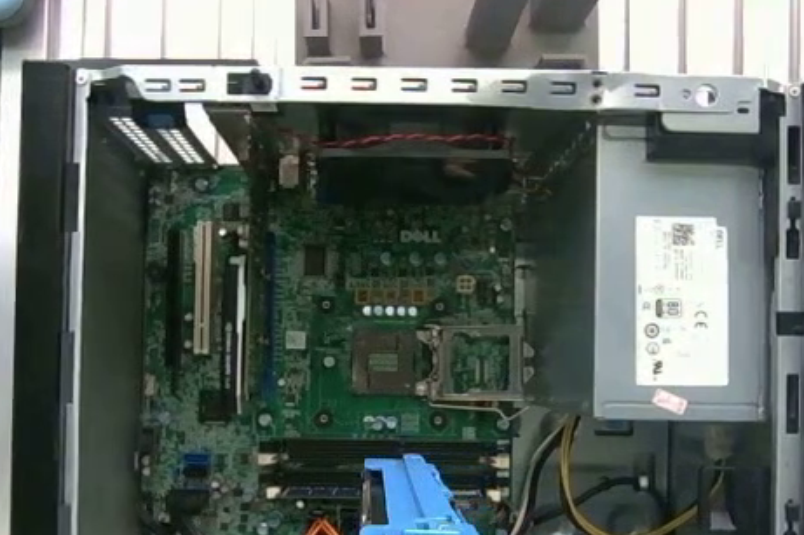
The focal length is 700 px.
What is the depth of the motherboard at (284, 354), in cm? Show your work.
True span ≈ 24.3 cm
Edges: (146, 349), (521, 364)
Apparent span = √((521 − 146)² + (364 − 349)²) = 375 px
Depth = focal length × true span / apparent span = 700 × 24.3 / 375 = 45.4 cm
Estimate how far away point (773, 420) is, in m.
0.309
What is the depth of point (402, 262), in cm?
45.7
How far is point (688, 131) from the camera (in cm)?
30.7
